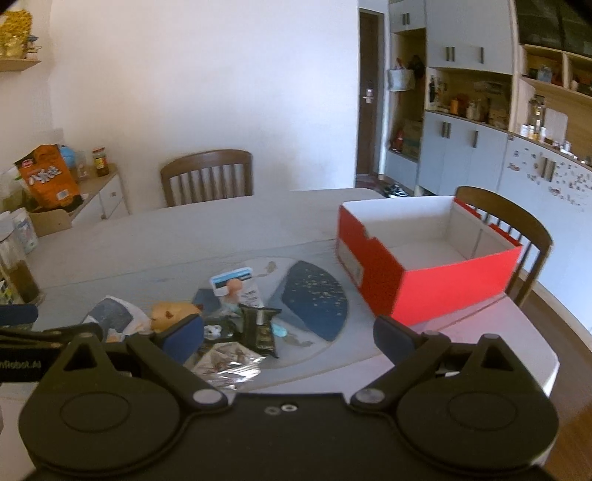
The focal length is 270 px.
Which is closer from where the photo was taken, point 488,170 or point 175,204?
point 175,204

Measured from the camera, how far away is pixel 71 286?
0.441 m

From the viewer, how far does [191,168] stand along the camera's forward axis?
1.197 meters

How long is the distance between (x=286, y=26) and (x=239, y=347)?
4.630ft

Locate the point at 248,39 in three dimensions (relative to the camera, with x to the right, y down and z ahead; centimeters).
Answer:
(-19.3, -101.7, 101.2)

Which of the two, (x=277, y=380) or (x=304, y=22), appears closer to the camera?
(x=277, y=380)

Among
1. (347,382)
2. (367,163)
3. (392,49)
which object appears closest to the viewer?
(347,382)

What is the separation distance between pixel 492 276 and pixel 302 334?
1.051ft

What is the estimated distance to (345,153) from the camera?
1460 mm

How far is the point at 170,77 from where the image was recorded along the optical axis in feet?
3.325

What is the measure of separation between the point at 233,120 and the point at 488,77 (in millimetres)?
2176

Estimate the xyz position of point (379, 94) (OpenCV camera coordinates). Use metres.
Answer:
(1.060, -1.870, 2.741)

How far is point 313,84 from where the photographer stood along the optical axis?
3.985 ft

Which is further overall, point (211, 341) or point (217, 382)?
point (211, 341)

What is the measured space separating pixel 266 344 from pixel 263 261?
8.52 inches

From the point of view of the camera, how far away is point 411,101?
254.3cm

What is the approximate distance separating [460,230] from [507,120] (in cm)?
191.9

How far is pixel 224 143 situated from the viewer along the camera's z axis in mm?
1267

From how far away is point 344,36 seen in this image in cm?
109.2

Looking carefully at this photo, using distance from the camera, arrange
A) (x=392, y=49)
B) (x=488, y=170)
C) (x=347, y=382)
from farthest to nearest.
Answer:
(x=392, y=49) > (x=488, y=170) > (x=347, y=382)

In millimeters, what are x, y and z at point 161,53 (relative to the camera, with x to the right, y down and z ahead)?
(-597, -931, 933)

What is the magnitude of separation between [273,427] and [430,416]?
0.109 feet

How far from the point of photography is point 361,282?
42.8cm
